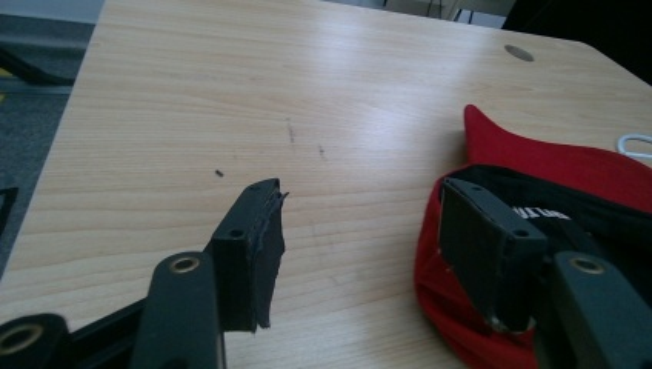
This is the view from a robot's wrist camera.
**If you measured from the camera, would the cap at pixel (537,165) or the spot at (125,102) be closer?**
Between the cap at pixel (537,165) and the spot at (125,102), the one closer to the camera is the spot at (125,102).

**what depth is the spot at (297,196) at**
The distance from the camera to the spot at (297,196) is 218 millimeters.

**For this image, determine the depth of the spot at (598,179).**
The z-distance from the camera to the spot at (598,179) is 295 millimeters.

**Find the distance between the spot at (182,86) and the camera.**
The distance between the lens and the spot at (182,86) is 265 millimeters.

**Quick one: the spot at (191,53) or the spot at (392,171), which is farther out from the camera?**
Measured from the camera, the farther of the spot at (392,171) and the spot at (191,53) is the spot at (191,53).

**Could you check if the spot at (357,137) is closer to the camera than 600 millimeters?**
Yes.

